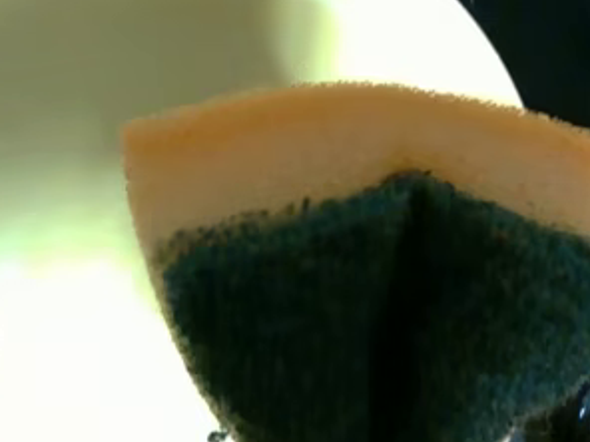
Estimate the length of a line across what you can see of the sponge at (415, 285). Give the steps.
Real size ≈ 4.4 cm
Edge pixels: (298, 89), (504, 434)
Size in pixels = √((504 − 298)² + (434 − 89)²) = 402 px
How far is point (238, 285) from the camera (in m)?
0.061
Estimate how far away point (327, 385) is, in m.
0.065
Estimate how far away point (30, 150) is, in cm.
12.6
